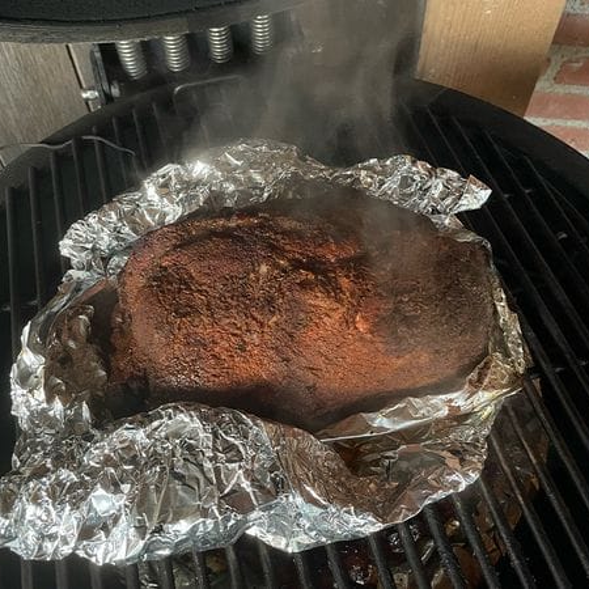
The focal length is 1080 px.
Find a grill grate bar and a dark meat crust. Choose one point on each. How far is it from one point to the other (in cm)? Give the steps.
Grill grate bar: at (538, 402), depth ≈ 69.1 cm
Dark meat crust: at (301, 308), depth ≈ 64.7 cm
Gap across the image ≈ 16.5 cm
Depth gap = 69.1 − 64.7 = 4.4 cm
Distance = √(gap across the image² + depth gap²) = √(16.5² + 4.4²) = 17.1 cm
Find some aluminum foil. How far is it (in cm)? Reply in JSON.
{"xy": [225, 446], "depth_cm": 62.5}
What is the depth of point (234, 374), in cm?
65.1
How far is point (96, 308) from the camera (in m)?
0.706
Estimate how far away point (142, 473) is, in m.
0.623
